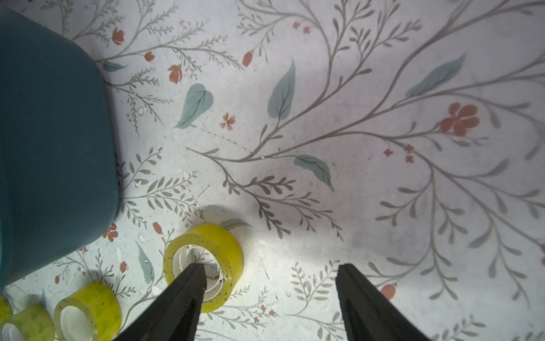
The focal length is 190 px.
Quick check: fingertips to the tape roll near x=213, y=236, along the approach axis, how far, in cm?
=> 2.8 centimeters
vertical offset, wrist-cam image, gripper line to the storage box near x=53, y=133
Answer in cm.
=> up: 5.6 centimeters
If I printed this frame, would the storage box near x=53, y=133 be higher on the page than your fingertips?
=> yes
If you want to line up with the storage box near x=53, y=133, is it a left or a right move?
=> left
